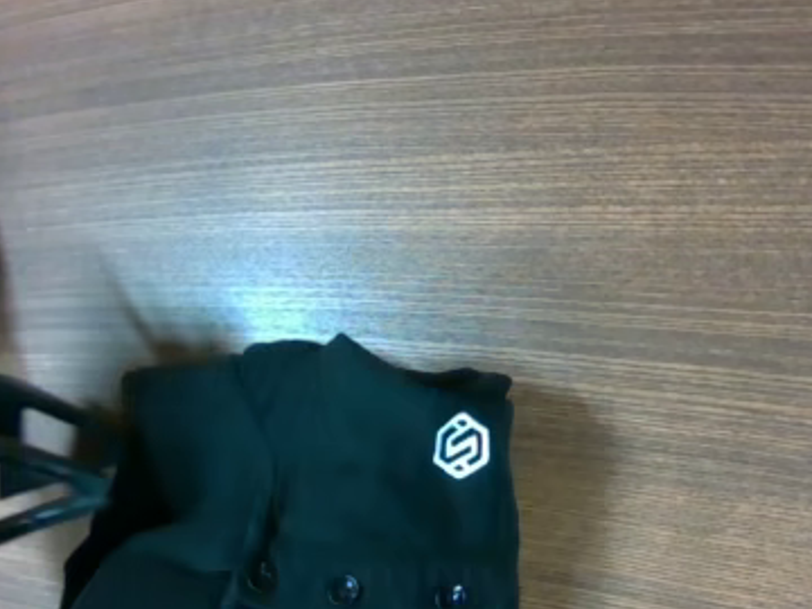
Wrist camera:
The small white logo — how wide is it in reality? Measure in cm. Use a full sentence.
The span of the small white logo from edge to edge is 2.3 cm.

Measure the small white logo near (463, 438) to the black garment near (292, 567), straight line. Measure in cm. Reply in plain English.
Straight-line distance, the small white logo near (463, 438) to the black garment near (292, 567): 9.1 cm.

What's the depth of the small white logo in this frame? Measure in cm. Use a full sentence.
Relative to the camera, the small white logo sits at a depth of 28.5 cm.

